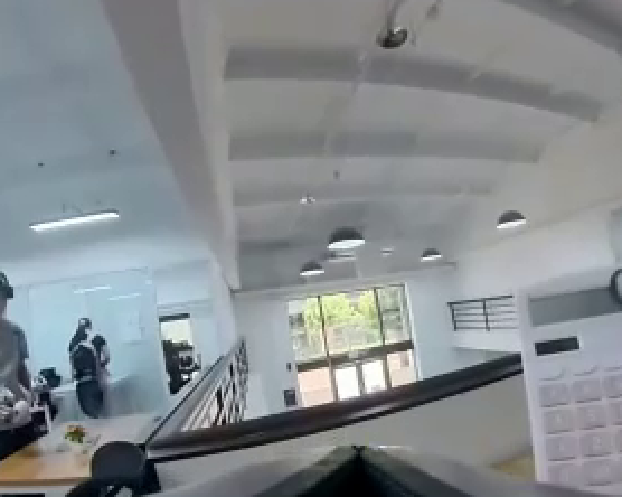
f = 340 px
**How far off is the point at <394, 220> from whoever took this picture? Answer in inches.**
259.4 inches

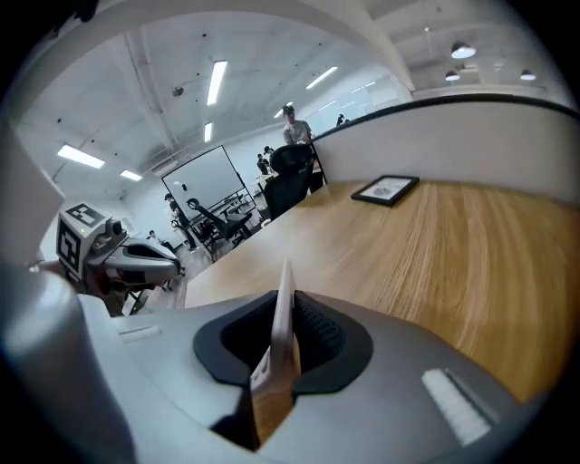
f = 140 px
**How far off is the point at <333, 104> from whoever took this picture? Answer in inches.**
141.6 inches

